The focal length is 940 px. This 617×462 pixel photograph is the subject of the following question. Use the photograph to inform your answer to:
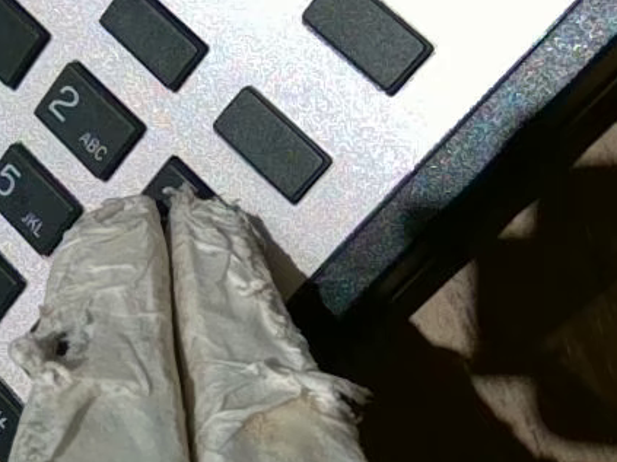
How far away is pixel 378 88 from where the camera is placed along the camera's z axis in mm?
118

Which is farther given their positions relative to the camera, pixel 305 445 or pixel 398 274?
pixel 398 274

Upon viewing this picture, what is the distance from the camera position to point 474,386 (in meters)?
0.161

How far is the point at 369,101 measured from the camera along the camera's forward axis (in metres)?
0.118

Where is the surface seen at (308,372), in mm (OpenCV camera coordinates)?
(0, 14, 93)

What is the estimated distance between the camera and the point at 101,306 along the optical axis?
9.8cm

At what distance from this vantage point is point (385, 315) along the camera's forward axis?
4.80 inches

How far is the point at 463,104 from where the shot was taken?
4.55 inches

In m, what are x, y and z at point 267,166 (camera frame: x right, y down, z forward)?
(-0.005, -0.008, 0.122)

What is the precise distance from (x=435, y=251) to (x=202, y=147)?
3.2 centimetres

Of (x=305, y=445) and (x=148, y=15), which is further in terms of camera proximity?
(x=148, y=15)

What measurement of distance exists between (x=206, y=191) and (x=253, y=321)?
0.029 meters

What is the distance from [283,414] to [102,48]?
6.3cm

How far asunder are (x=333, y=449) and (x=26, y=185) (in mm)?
67

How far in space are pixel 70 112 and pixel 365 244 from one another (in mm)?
44

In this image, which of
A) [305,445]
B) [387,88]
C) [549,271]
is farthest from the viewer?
[549,271]

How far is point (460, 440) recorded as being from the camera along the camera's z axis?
162 mm

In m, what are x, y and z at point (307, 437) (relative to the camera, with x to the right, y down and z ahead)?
(0.000, 0.019, 0.087)

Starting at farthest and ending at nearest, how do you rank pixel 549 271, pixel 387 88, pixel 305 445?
pixel 549 271 > pixel 387 88 > pixel 305 445

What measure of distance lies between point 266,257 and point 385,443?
0.056 m

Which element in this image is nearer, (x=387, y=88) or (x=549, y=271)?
(x=387, y=88)

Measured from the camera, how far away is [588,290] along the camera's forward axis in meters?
0.156

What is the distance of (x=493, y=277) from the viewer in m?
0.159
